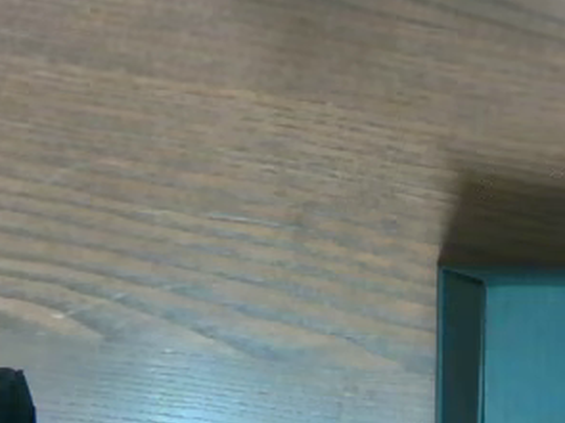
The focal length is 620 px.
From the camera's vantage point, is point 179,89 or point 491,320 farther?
point 179,89

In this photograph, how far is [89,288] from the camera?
0.34 m

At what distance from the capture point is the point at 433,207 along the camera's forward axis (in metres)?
0.34

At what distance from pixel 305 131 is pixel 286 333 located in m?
0.11

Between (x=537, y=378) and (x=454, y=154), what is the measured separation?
13.3 cm

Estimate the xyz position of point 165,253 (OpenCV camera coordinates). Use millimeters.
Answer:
(-61, 22, 338)

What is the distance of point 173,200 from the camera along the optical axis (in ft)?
1.11

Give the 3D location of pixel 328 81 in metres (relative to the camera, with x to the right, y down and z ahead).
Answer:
(0.026, -0.072, 0.339)

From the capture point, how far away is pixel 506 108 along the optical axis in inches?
13.29

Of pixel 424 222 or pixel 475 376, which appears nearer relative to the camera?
pixel 475 376

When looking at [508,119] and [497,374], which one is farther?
[508,119]

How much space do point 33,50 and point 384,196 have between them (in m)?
0.20

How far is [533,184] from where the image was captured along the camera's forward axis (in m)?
0.34

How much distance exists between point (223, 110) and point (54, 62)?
0.09 metres

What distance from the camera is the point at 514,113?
0.34 m

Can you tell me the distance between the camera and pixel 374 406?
0.34 m

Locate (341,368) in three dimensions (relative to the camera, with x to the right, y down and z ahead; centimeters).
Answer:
(3.3, 8.4, 33.5)

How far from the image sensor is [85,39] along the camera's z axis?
13.46 inches

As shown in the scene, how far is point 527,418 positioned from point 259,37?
23.2 cm

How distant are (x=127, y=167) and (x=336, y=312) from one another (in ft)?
0.45

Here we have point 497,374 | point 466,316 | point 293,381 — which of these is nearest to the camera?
point 497,374

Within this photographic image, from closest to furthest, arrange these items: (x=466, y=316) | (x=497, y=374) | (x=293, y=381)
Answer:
(x=497, y=374) → (x=466, y=316) → (x=293, y=381)

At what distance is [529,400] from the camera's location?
253 mm
